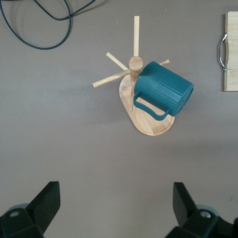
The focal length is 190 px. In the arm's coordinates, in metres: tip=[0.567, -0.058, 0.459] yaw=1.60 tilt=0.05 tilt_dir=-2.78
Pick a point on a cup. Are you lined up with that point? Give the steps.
Cup: pixel (163, 94)
Spot straight below the gripper: (127, 134)
Offset right in the image: about 0.075 m
Offset up in the image: about 0.102 m
Image right, in the arm's axes = (cos(yaw), sin(yaw)) = (cos(1.60), sin(1.60)) = (-0.029, 1.000)
Image up, in the arm's axes = (-sin(yaw), cos(yaw)) = (-1.000, -0.029)
Move = offset right * image right + offset up * image up = 0.075 * (-0.029, 1.000) + 0.102 * (-1.000, -0.029) = (-0.104, 0.072) m
Target = tip + move = (0.567, -0.058) + (-0.104, 0.072) = (0.463, 0.014) m
Distance to move = sqrt((-0.104)^2 + 0.072^2) = 0.126 m
Lined up (within 0.02 m)? 0.126 >= 0.02, so no
